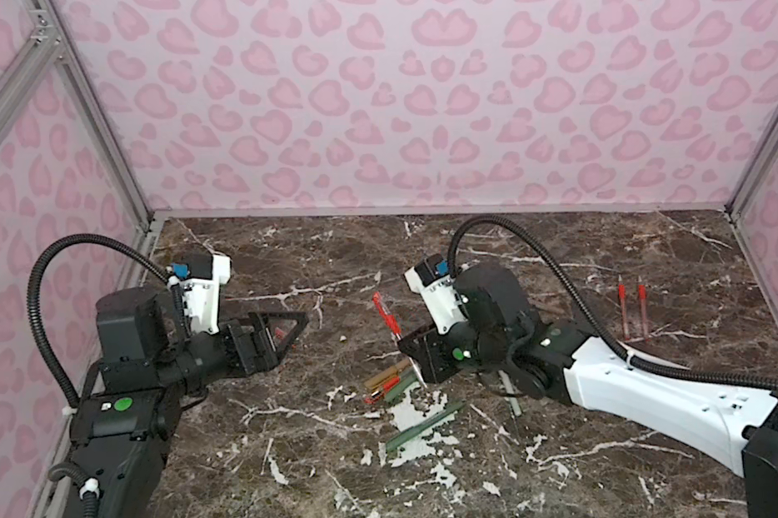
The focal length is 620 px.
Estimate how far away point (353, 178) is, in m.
1.215
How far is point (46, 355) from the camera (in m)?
0.574
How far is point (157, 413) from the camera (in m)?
0.572
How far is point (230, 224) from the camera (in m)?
1.223
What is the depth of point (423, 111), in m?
1.097
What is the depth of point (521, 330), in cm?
66.7
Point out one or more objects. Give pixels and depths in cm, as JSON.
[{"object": "red pen in cluster", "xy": [375, 395], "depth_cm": 97.2}, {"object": "green pen front", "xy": [456, 407], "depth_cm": 96.0}]
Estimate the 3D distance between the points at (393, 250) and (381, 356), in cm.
23.0
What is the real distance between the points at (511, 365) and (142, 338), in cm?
36.8
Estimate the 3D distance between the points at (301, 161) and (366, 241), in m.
0.197
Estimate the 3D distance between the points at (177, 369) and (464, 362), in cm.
31.9
